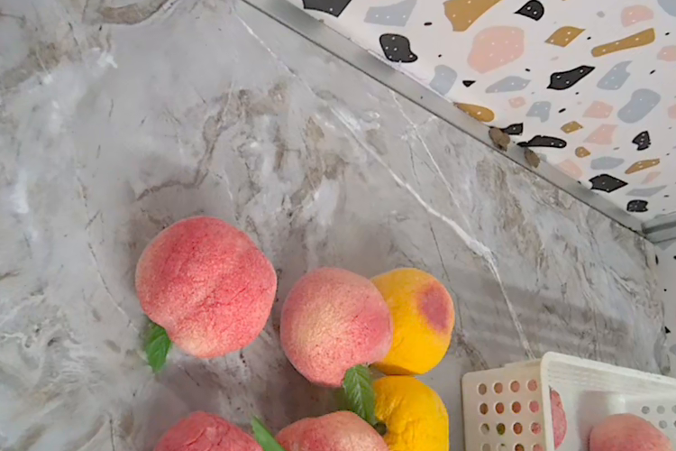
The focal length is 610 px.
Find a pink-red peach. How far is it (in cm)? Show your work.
Pixel: (207, 278)
Endpoints: (158, 235), (256, 336)
Apparent span = √((256 − 158)² + (336 − 235)²) = 141 px
True span ≈ 7.2 cm
Distance from the camera = focal length × true span / apparent span = 610 × 7.2 / 141 = 31.1 cm
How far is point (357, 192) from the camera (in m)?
0.485
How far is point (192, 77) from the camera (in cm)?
40.5
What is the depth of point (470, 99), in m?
0.636
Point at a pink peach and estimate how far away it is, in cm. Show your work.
Pixel: (333, 308)
Endpoints: (285, 353), (380, 293)
Apparent span = √((380 − 285)² + (353 − 293)²) = 112 px
True span ≈ 6.8 cm
Distance from the camera = focal length × true span / apparent span = 610 × 6.8 / 112 = 37.0 cm
